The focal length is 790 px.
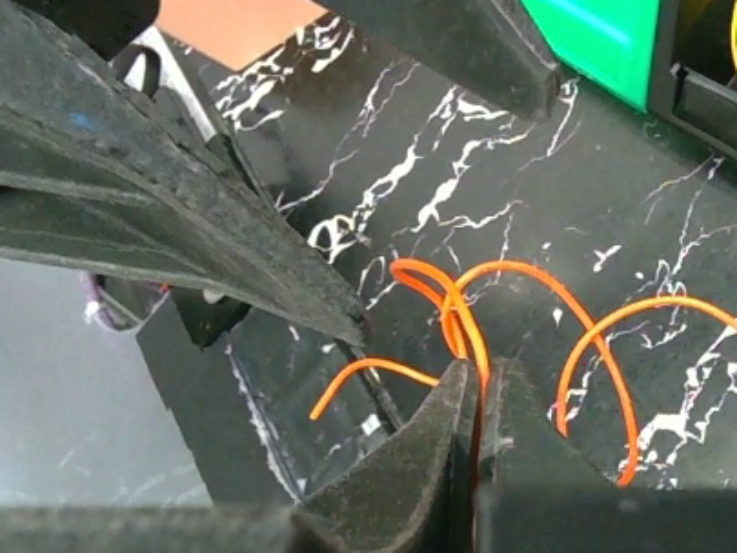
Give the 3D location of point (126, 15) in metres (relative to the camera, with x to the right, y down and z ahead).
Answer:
(-0.046, -0.051, 0.165)

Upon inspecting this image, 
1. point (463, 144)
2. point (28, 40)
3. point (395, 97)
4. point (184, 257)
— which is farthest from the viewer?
point (395, 97)

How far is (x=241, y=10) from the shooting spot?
49.9cm

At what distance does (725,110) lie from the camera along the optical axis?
282 millimetres

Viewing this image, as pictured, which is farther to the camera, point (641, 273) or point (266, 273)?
point (641, 273)

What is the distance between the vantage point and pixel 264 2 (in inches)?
19.43

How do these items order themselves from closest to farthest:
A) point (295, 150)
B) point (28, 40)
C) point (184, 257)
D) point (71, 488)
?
point (28, 40) → point (184, 257) → point (295, 150) → point (71, 488)

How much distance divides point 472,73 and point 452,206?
0.264m

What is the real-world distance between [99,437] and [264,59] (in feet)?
0.880

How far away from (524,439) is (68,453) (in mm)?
528

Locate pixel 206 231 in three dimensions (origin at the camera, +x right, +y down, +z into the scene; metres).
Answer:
(-0.022, -0.006, 0.118)

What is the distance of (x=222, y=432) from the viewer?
0.479m

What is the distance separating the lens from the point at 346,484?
0.289ft

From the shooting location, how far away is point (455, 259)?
40.1 cm

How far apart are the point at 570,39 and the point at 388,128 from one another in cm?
13.8

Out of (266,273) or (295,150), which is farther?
(295,150)

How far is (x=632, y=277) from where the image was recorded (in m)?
0.336

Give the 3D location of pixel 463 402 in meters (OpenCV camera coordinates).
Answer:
(0.014, 0.019, 0.115)

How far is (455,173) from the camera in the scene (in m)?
0.414

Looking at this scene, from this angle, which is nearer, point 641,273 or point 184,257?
point 184,257

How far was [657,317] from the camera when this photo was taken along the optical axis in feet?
1.065

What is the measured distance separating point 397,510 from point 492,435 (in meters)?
0.026

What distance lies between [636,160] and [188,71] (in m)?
0.355
